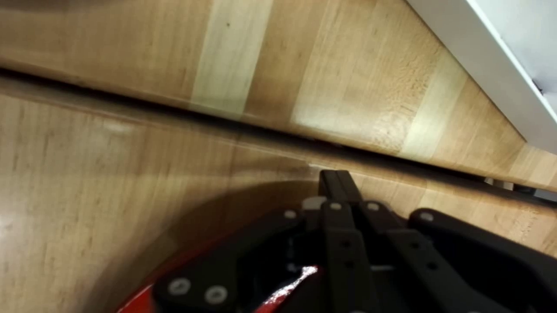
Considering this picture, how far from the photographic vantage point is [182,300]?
0.079m

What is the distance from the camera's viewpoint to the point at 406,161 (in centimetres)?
22.9

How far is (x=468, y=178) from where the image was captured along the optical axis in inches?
9.78

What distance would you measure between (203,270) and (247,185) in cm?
9.1

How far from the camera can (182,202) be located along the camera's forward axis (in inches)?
6.71

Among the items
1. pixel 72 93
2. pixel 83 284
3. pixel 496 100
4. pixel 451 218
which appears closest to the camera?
pixel 451 218

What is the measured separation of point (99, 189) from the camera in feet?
0.506

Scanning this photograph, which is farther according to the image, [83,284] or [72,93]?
[83,284]

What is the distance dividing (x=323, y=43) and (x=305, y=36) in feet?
0.035

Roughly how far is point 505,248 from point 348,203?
0.176ft

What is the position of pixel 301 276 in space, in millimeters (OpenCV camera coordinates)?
(9, 46, 122)

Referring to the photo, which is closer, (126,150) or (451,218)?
(451,218)

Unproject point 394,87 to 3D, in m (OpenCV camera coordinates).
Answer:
(0.067, -0.040, 0.184)

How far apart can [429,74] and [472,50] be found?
2.6cm

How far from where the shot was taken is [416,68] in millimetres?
184

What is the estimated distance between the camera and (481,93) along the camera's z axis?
20.5cm

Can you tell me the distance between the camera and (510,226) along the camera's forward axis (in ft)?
0.870

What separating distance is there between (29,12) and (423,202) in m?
0.239

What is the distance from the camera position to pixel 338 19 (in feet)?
0.525

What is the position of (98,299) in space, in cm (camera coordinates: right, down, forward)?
(-9.8, 7.8, 17.4)

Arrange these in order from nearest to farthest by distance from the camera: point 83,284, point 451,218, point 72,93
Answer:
point 451,218 → point 72,93 → point 83,284

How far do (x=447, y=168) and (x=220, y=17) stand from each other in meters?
0.180
